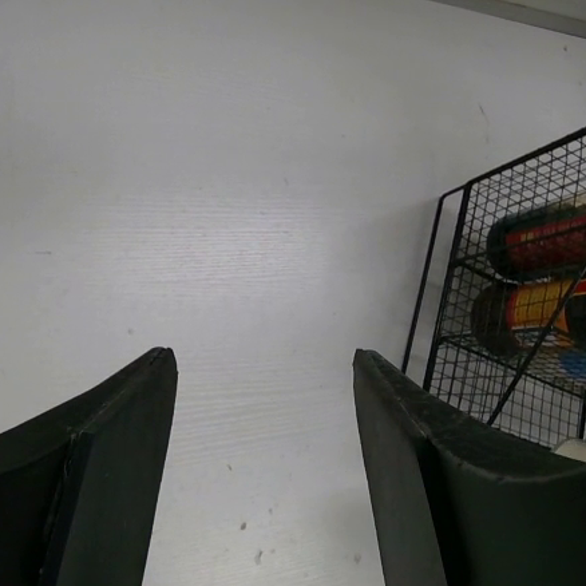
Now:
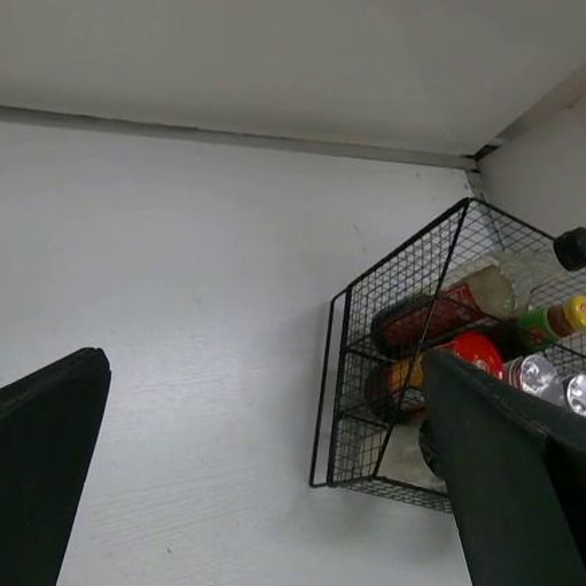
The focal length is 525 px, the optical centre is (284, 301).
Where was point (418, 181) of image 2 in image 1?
[564, 56]
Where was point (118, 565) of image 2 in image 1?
[174, 477]
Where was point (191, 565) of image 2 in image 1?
[254, 485]
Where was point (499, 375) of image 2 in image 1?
out of view
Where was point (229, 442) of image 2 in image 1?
[307, 354]
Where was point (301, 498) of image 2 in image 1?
hidden
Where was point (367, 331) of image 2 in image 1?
[480, 241]
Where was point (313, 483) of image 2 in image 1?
hidden
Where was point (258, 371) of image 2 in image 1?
[348, 274]
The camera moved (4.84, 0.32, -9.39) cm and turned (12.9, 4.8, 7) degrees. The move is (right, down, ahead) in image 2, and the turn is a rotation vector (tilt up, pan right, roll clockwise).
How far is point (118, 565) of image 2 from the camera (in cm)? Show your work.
Match in image 1: (174, 477)
Lens distortion: small
With the camera's turn undone = (174, 477) rotated by (-12.9, -4.8, -7) degrees = (145, 645)
Disparity in y = 645 - 565 = 80 px
Pixels from centre = 645 - 301 = 344 px
Depth = (focal length * move down - pixels from centre * move ahead) / disparity = (525 * 0.32 - 344 * (-9.39)) / 80 = (168 - (-3230.16)) / 80 = 3398.16 / 80 = 42.5 cm
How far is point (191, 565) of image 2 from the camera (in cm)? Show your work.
Match in image 1: (254, 485)
Lens distortion: small
With the camera's turn undone = (254, 485) rotated by (-12.9, -4.8, -7) degrees = (237, 639)
Disparity in y = 639 - 565 = 74 px
Pixels from centre = 639 - 301 = 338 px
Depth = (focal length * move down - pixels from centre * move ahead) / disparity = (525 * 0.32 - 338 * (-9.39)) / 74 = (168 - (-3173.82)) / 74 = 3341.82 / 74 = 45.2 cm
